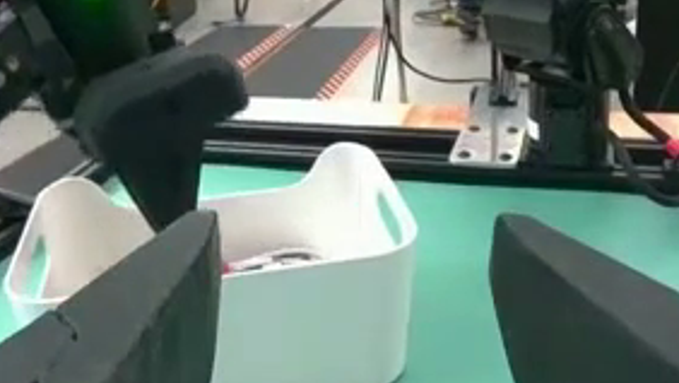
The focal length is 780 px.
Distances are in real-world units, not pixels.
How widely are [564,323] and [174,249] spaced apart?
44 millimetres

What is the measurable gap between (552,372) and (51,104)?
290 mm

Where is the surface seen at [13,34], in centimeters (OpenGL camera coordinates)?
(-13.9, 6.6, -31.8)

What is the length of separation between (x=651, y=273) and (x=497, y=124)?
0.660 feet

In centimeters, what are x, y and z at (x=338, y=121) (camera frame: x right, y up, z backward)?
(-0.2, 6.4, -70.4)

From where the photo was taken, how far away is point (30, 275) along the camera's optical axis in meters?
0.389

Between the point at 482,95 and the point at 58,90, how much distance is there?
43.7cm

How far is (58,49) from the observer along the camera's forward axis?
324 mm

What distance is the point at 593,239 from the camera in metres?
0.509

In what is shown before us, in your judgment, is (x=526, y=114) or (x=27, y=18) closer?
(x=27, y=18)

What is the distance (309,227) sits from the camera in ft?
1.606

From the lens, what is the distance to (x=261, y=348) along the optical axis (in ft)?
1.216

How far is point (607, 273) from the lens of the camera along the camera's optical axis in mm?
88

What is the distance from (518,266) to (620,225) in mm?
457

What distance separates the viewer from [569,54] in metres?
0.526

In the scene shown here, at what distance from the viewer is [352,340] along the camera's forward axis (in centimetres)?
37.9

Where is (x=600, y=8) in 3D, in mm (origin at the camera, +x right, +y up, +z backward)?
(173, 122, -517)

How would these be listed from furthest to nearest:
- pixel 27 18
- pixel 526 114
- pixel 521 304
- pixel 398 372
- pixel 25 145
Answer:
1. pixel 25 145
2. pixel 526 114
3. pixel 398 372
4. pixel 27 18
5. pixel 521 304

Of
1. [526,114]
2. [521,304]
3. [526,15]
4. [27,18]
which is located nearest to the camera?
[521,304]

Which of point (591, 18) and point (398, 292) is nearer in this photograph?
point (398, 292)

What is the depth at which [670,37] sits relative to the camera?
2.865 ft

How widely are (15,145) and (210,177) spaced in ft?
8.388

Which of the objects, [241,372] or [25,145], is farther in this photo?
[25,145]
